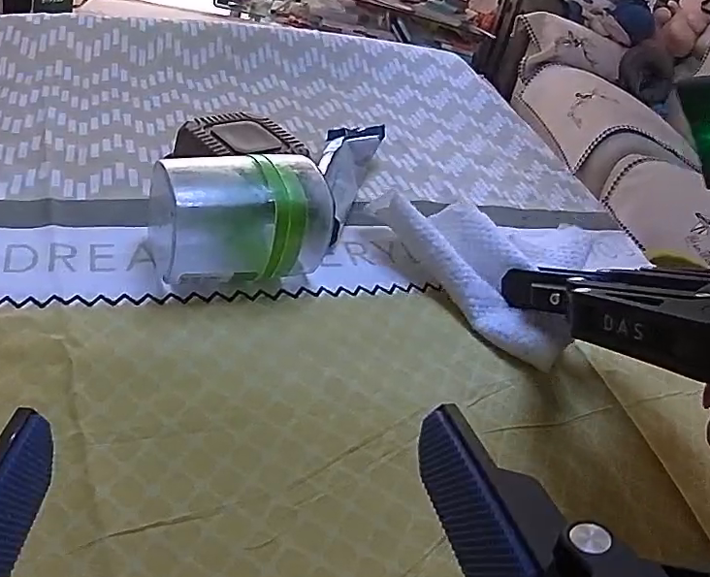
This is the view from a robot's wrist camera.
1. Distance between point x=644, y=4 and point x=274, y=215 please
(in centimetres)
256 cm.
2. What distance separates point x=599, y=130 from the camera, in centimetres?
170 cm.
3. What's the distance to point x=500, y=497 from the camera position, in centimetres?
8 cm.
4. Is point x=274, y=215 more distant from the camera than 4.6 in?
Yes.
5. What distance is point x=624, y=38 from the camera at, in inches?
84 in.
